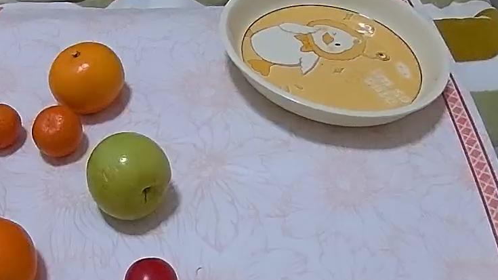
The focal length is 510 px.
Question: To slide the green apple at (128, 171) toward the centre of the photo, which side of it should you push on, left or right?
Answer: left

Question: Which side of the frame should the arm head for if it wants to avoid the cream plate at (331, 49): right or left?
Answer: left

